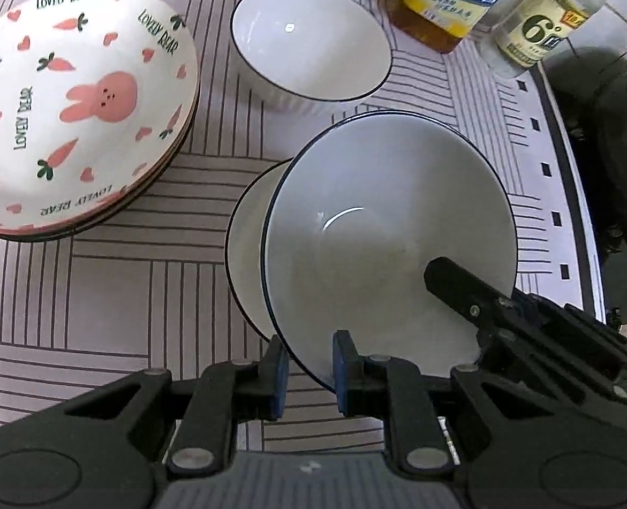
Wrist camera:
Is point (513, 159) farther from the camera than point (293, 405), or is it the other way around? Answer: point (513, 159)
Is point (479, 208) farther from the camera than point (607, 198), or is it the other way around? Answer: point (607, 198)
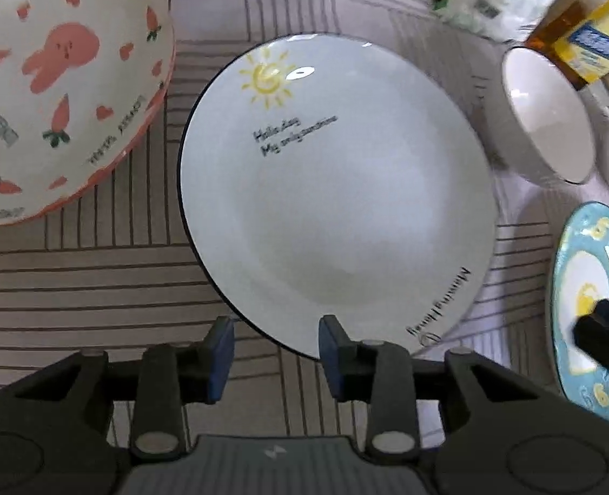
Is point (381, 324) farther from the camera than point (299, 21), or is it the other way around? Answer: point (299, 21)
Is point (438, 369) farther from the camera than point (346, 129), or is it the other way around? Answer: point (346, 129)
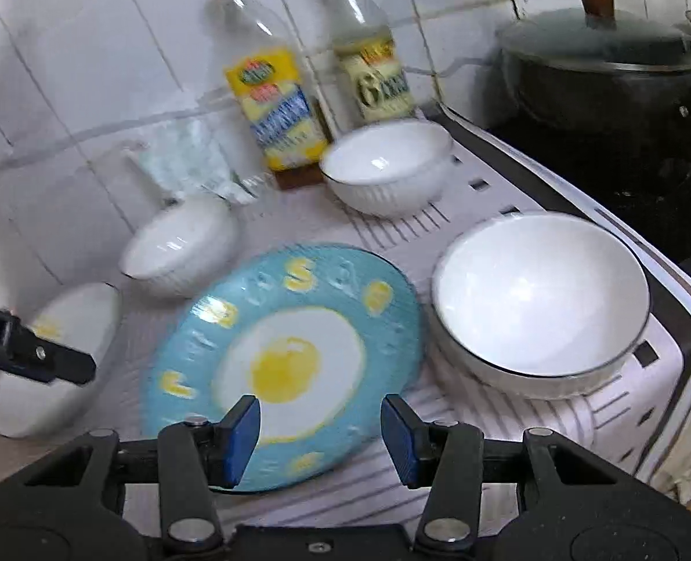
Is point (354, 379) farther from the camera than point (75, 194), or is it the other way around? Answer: point (75, 194)
